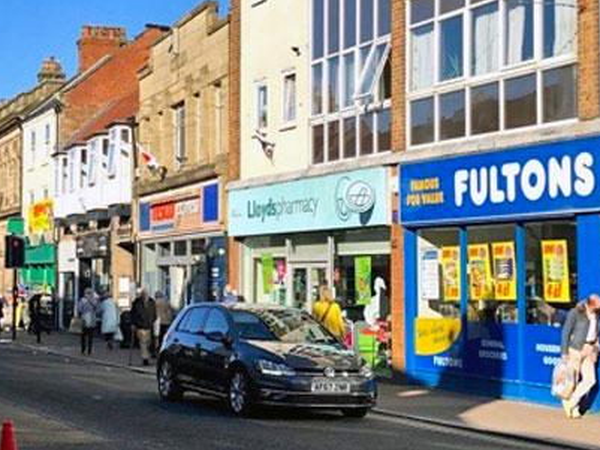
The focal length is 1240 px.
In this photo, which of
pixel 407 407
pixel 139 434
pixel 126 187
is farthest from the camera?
pixel 126 187

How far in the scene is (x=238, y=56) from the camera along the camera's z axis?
29841mm

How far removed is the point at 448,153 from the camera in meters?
21.9

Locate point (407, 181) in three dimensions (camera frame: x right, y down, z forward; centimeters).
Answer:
(193, -78, 2291)

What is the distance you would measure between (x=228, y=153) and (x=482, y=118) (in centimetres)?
1017

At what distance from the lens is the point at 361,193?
79.2 ft

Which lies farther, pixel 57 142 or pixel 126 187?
pixel 57 142

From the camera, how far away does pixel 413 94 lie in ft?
75.9

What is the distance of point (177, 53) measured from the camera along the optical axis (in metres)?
34.7

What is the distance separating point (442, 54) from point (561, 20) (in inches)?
128

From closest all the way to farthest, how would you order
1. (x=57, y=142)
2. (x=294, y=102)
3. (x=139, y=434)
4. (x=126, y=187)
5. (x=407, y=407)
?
(x=139, y=434)
(x=407, y=407)
(x=294, y=102)
(x=126, y=187)
(x=57, y=142)

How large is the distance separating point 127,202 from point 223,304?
2085 centimetres

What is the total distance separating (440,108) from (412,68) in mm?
1298

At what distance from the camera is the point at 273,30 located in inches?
1121

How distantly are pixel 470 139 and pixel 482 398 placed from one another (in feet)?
14.3

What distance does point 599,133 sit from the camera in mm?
18400

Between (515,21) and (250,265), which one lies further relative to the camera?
(250,265)

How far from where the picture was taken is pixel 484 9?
21440 millimetres

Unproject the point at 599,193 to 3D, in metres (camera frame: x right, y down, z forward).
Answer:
(4.28, -0.44, 18.41)

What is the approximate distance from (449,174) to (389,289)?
10.2 feet

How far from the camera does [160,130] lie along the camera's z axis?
36009 mm

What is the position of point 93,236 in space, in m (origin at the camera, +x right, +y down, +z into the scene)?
(-7.17, 0.41, 42.52)
